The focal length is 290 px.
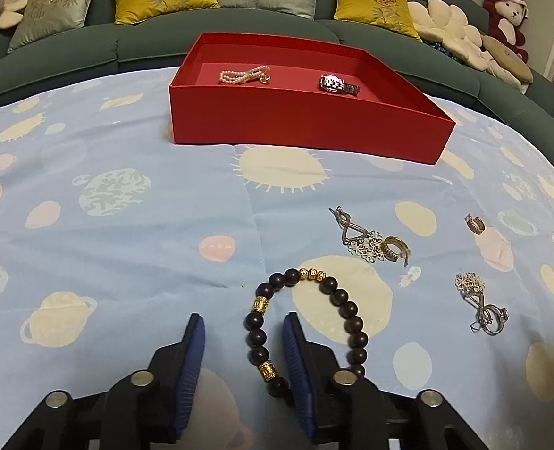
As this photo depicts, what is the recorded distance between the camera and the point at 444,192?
0.221 meters

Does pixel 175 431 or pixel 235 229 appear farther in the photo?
pixel 235 229

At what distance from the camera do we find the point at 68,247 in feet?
0.447

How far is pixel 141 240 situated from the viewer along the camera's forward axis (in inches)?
5.80

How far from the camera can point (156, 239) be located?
5.86 inches

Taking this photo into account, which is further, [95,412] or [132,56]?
[132,56]

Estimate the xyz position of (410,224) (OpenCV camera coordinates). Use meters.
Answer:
(0.091, -0.002, 0.185)

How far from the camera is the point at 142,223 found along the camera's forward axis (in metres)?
0.155

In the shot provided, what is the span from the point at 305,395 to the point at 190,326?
2.10 inches

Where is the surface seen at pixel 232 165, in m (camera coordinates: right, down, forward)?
(-0.030, -0.042, 0.202)

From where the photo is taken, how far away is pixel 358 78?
1.309ft

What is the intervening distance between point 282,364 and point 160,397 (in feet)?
0.199

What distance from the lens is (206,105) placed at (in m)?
0.192

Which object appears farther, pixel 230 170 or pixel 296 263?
pixel 230 170

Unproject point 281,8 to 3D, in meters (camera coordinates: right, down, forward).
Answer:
(0.048, -0.910, 0.981)

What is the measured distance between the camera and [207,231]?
15.8 centimetres

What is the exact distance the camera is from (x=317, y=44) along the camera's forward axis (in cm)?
36.7

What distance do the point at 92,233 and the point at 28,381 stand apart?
0.303 ft

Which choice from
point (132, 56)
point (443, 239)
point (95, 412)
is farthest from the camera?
point (132, 56)

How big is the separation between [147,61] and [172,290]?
0.854 m

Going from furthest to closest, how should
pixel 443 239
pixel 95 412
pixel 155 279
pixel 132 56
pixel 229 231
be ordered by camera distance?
pixel 132 56 > pixel 443 239 > pixel 229 231 > pixel 155 279 > pixel 95 412

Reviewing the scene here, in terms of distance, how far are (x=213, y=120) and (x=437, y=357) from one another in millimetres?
208

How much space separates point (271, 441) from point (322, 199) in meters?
0.143
